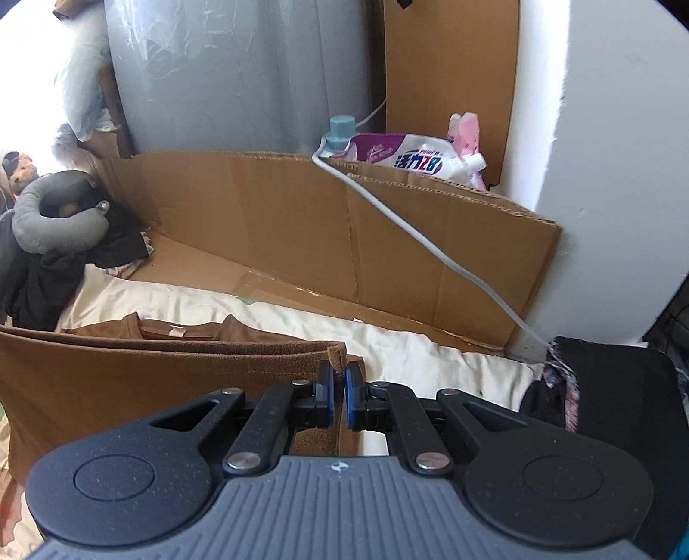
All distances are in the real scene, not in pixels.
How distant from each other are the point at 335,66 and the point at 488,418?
1.846 feet

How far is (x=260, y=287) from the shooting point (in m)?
0.541

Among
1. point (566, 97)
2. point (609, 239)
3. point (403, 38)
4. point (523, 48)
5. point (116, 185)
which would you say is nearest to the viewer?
point (566, 97)

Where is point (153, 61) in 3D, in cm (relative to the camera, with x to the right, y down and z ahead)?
(-33.6, -40.5, 37.9)

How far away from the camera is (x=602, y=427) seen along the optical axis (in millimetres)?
191

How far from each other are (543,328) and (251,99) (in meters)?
0.513

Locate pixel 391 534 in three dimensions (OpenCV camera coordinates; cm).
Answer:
(0.7, 3.7, 3.8)

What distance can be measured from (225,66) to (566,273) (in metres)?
0.531

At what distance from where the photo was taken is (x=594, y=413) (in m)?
0.200

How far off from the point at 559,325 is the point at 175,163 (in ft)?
2.172

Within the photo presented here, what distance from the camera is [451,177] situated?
346 millimetres

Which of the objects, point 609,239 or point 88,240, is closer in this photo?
point 609,239

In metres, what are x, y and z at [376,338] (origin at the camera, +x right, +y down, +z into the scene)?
(0.042, 0.061, 0.423)

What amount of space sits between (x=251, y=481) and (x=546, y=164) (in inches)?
12.67

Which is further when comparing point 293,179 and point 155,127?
point 155,127

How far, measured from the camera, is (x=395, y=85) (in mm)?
525

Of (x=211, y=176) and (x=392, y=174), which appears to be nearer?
(x=392, y=174)

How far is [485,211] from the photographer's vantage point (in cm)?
28.3

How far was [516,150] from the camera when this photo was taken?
0.401 metres

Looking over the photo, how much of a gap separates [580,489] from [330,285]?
18.37 inches

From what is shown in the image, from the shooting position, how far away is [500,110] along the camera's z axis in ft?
1.536

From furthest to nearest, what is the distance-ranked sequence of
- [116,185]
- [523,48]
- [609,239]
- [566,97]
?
[116,185] > [523,48] > [609,239] > [566,97]

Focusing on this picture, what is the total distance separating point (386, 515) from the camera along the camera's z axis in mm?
42
